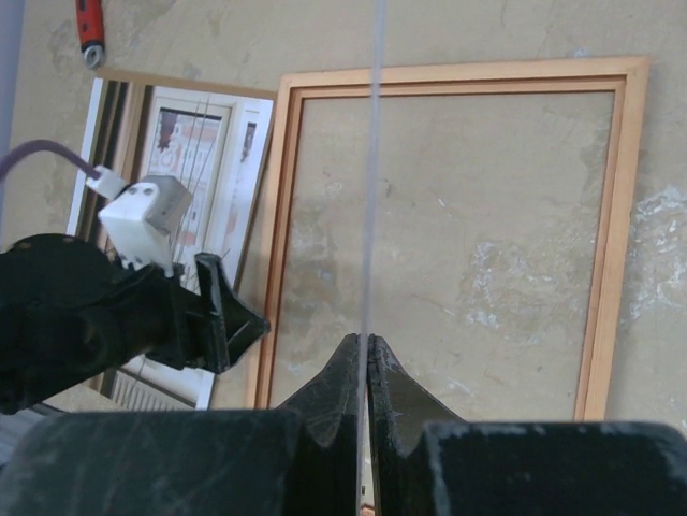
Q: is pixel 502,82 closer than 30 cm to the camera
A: no
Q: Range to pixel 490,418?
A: 39.5 cm
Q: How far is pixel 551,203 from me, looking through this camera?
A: 37.9 cm
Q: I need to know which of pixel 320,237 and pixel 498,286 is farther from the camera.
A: pixel 320,237
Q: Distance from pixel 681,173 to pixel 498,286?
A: 16.2 cm
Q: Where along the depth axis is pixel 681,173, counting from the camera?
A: 33.6 cm
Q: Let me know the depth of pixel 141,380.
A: 58.2 cm
